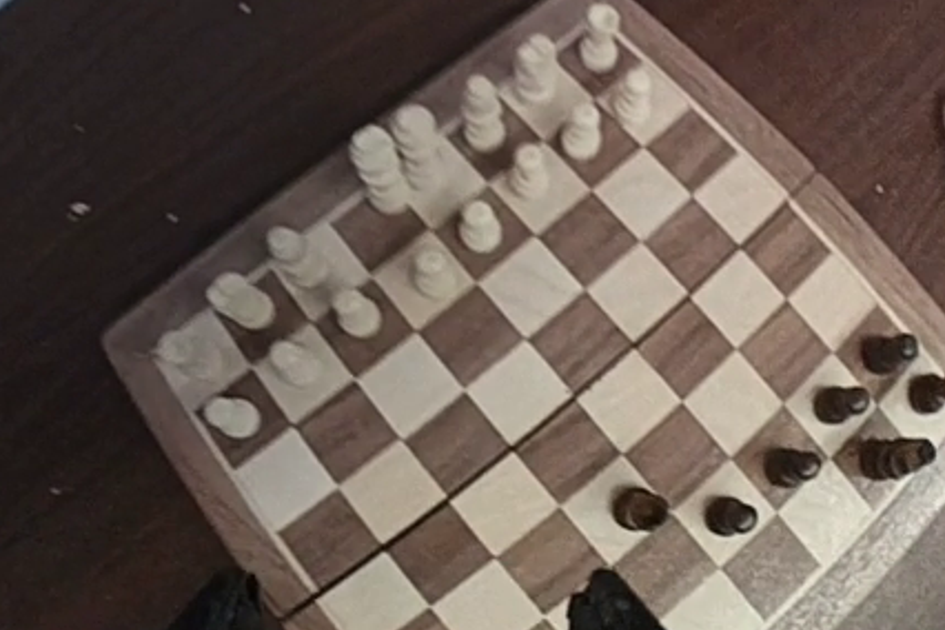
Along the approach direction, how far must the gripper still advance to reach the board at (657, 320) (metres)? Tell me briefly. Close to 0.176 m.
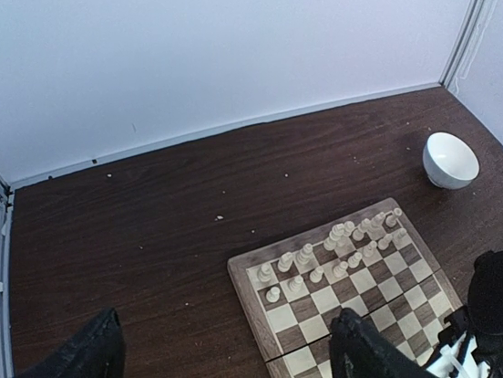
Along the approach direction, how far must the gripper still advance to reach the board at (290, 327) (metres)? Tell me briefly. Close to 0.161 m.
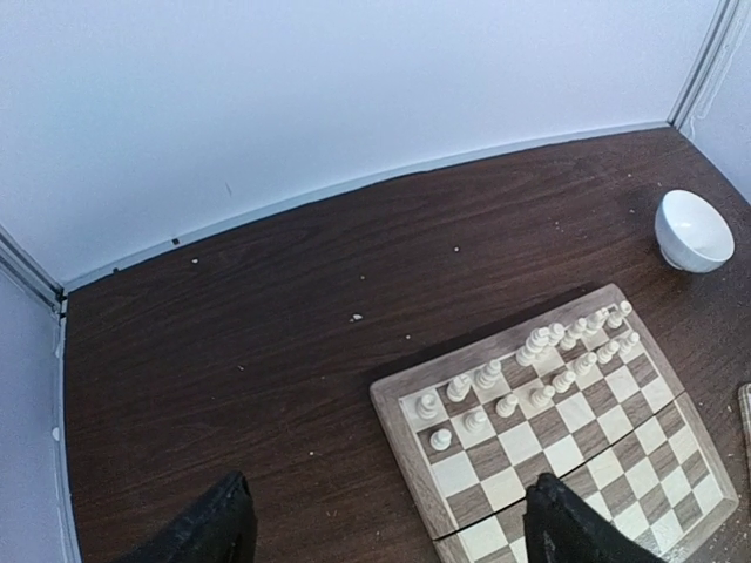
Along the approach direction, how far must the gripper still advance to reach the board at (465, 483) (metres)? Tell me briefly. Close to 0.137 m.
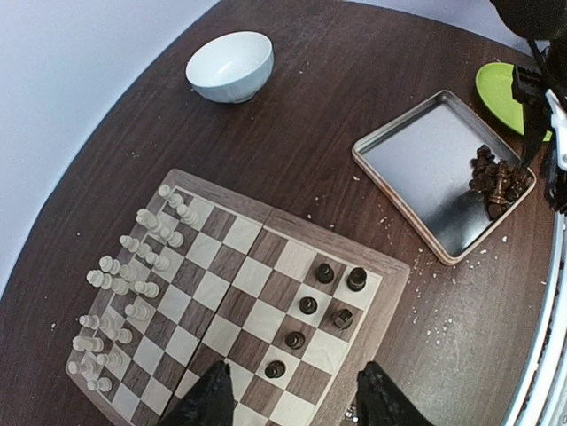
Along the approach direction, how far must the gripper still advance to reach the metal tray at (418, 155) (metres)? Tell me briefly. Close to 0.258 m.
